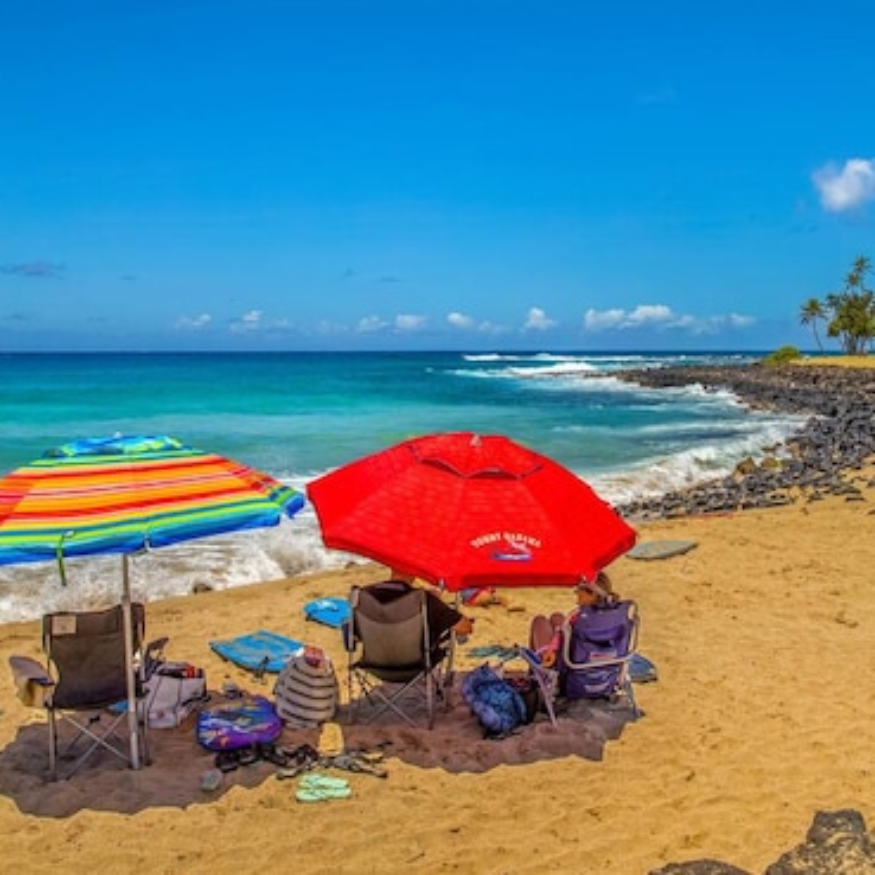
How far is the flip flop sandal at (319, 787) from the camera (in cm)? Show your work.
Edge pixels: (294, 792), (350, 786)
True size ≈ 36.1 cm
Size in the image = √((350 − 294)² + (792 − 786)²) = 56 px
Focal length ≈ 890 px
Depth = focal length × true size ÷ size in the image = 890 × 36.1 ÷ 56 = 573.7 cm
